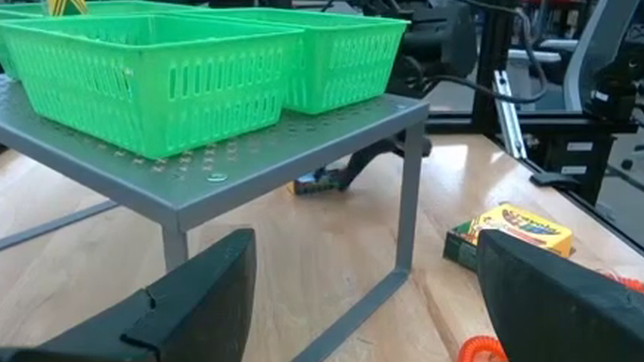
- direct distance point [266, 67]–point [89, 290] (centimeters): 25.8
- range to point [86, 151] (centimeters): 24.5
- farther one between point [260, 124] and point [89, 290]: point [89, 290]
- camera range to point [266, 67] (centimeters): 26.0
